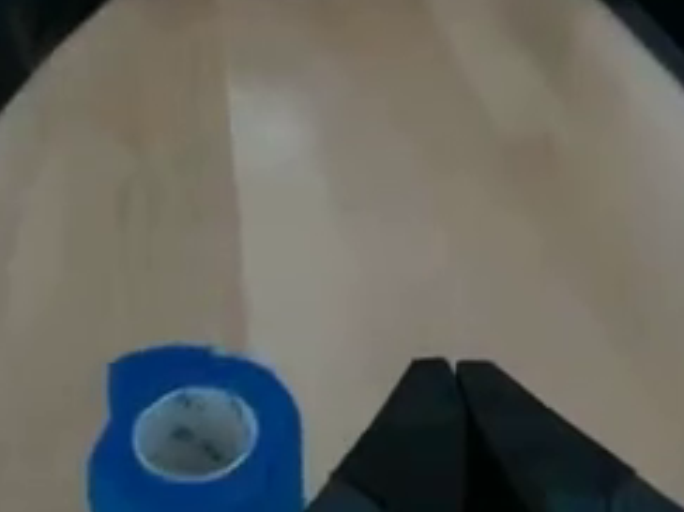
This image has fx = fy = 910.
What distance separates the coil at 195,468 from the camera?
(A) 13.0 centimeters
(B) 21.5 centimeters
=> (B) 21.5 centimeters
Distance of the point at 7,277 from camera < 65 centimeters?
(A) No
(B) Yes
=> (B) Yes
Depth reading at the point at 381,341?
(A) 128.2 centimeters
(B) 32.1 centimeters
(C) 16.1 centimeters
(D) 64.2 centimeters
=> (B) 32.1 centimeters
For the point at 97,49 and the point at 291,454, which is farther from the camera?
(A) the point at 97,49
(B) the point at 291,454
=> (A) the point at 97,49
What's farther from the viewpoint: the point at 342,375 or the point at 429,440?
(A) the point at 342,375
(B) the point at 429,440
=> (A) the point at 342,375
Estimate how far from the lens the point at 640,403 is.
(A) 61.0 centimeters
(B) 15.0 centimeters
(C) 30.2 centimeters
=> (C) 30.2 centimeters
